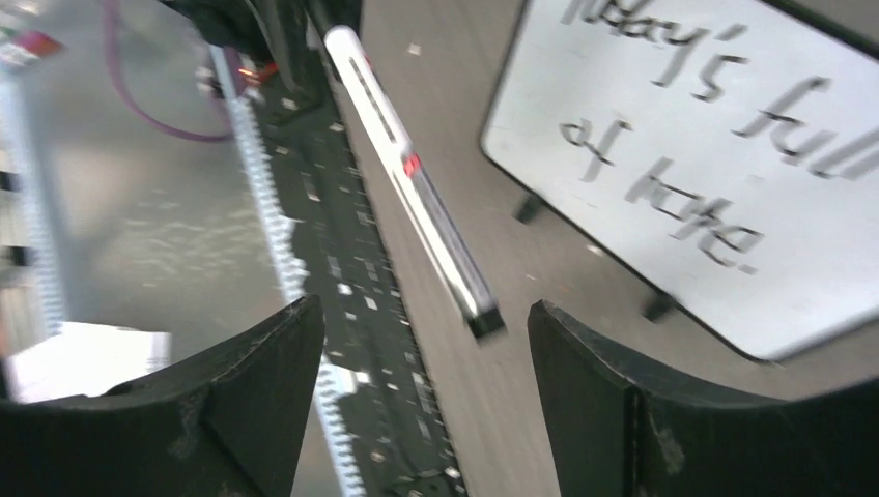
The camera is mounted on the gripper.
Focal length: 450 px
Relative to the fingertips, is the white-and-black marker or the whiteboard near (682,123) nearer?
white-and-black marker
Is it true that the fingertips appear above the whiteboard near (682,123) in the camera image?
no
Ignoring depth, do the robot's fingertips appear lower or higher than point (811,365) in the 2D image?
higher
